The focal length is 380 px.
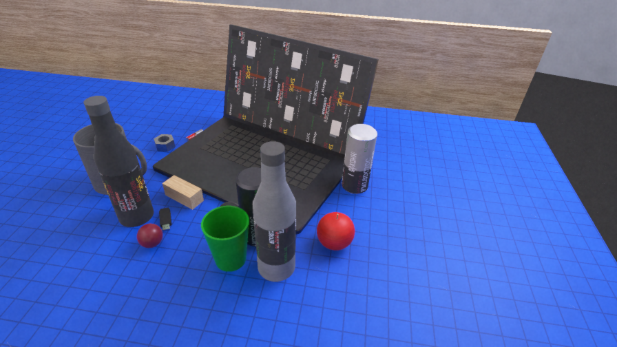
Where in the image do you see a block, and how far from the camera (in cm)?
[183, 192], 69.4 cm

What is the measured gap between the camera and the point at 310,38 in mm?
1083

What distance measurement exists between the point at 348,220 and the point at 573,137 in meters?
2.442

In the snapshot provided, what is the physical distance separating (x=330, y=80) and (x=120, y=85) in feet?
2.132

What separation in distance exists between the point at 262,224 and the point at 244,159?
31.9 centimetres

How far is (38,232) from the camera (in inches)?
25.55

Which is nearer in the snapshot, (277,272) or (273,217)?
(273,217)

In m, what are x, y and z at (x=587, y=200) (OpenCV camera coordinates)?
(1.429, 0.140, 1.950)

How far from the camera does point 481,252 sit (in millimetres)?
646

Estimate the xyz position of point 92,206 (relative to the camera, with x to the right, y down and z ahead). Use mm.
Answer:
(-398, 62, 700)

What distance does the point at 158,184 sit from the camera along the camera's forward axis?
75.4cm

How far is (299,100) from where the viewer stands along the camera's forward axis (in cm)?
82.5

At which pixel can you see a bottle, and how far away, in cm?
[118,166], 58.5 cm

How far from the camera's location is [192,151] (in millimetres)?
823

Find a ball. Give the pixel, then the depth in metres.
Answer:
(149,235), 0.607 metres

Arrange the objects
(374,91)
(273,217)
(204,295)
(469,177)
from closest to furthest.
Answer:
1. (273,217)
2. (204,295)
3. (469,177)
4. (374,91)

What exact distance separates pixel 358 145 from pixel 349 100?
0.458ft

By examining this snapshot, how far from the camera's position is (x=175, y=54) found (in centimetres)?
117.9

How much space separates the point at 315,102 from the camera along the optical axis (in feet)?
2.655

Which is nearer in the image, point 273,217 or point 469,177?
point 273,217

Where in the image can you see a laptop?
[284, 110]
